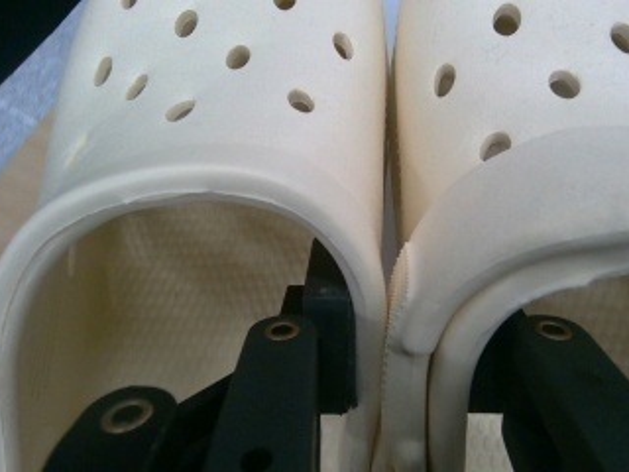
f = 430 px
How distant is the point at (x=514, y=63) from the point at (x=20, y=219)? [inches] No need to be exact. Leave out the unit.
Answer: 19
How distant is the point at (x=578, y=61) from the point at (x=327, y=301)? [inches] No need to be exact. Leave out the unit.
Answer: 3
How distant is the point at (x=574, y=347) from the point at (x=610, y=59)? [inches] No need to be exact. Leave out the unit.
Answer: 2
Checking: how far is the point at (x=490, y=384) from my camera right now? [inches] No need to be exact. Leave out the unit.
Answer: 3
